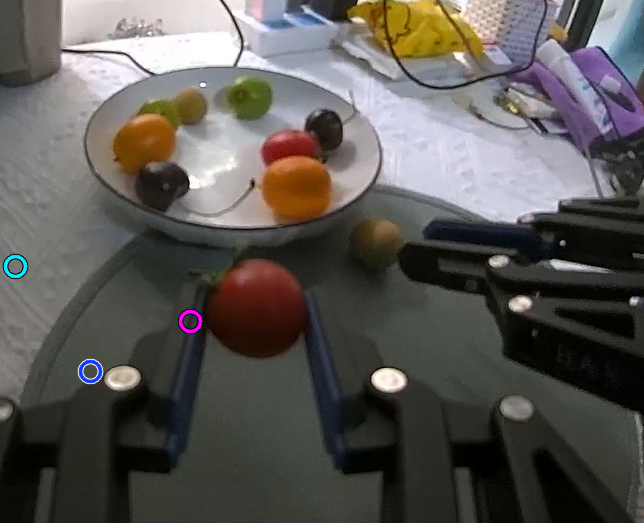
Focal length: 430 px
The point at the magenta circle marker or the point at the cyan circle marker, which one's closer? point at the magenta circle marker
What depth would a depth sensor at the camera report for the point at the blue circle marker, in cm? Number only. 15.5
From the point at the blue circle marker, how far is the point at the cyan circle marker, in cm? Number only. 7.4
